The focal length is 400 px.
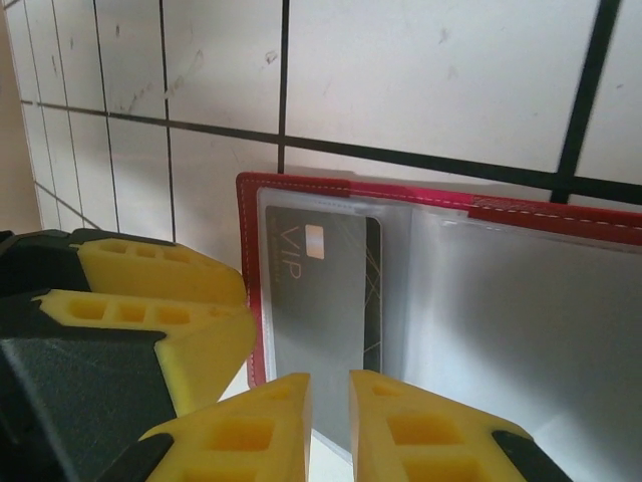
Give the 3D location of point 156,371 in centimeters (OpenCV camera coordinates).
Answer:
(-4.4, 3.4, 10.7)

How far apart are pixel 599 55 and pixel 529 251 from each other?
44 mm

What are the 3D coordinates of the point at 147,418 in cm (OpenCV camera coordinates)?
(-4.9, 4.9, 11.1)

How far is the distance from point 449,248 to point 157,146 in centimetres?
19.1

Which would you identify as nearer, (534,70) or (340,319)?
(534,70)

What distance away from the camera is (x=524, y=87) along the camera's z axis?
91 mm

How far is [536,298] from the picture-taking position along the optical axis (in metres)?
0.096

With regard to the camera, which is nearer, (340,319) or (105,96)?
(340,319)

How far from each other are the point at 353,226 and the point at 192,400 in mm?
72

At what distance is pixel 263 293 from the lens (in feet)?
0.571

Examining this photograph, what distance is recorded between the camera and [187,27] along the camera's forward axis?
188 millimetres

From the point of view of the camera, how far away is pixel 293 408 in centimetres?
7.2

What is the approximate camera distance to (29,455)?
10.9 centimetres

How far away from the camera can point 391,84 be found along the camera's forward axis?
11.5 cm

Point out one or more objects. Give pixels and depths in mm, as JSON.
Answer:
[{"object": "credit card", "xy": [316, 301], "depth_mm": 149}]

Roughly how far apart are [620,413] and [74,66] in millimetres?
393

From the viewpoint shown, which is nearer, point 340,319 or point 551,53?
point 551,53

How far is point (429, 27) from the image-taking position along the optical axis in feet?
0.340
